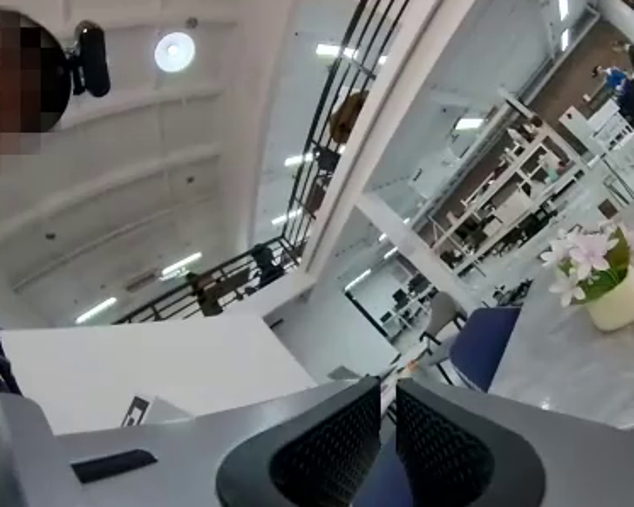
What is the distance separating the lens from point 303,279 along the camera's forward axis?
545.6 centimetres

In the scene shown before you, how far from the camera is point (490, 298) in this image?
3058mm

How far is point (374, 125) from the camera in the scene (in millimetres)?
2814

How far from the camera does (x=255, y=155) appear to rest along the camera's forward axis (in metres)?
5.36

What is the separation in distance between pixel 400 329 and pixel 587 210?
4.97m

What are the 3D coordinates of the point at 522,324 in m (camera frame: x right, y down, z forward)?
(0.606, 0.219, 0.597)

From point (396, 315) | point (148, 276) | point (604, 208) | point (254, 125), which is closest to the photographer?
point (604, 208)

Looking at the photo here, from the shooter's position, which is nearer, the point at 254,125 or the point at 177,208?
the point at 254,125

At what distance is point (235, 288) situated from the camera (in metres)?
5.31

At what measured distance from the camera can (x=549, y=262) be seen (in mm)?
340

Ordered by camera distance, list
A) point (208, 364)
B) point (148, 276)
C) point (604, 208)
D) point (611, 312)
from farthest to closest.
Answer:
point (148, 276) → point (208, 364) → point (604, 208) → point (611, 312)

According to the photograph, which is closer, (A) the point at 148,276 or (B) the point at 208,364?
(B) the point at 208,364

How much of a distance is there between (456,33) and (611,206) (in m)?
2.21

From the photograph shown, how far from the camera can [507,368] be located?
0.50 meters

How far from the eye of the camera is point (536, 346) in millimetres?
455

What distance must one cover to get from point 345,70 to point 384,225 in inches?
84.78

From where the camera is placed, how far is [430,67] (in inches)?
80.17

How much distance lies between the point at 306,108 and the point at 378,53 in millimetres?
3747

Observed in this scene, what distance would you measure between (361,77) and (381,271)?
166.37 inches

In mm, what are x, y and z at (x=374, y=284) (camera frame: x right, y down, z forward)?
(1358, 760, 6018)

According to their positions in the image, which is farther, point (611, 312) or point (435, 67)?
point (435, 67)

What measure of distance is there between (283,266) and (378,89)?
13.994 feet

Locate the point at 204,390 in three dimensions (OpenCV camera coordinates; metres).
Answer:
(-1.125, 1.276, 2.326)
